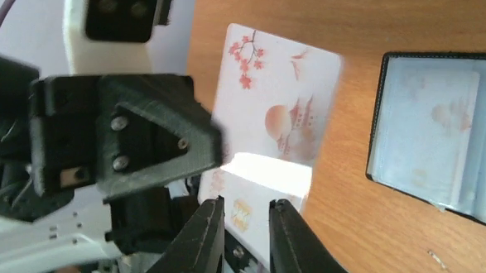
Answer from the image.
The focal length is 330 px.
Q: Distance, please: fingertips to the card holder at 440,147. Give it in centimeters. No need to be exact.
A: approx 17 cm
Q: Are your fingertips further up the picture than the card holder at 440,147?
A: no
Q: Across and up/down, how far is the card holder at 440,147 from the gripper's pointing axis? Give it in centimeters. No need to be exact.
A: right by 13 cm, down by 5 cm
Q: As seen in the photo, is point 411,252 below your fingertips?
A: yes
